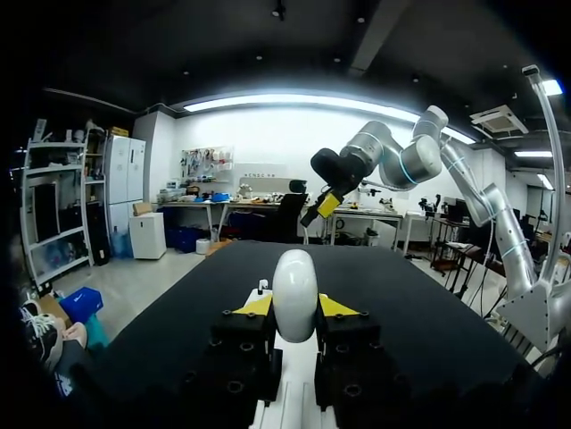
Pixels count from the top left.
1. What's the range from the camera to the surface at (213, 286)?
38.9cm
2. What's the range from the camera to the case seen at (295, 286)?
8.5cm
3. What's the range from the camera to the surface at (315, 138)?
296.1cm
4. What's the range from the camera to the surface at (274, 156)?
302.3cm
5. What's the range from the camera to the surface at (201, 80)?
229.2cm
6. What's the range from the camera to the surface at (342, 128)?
291.6cm
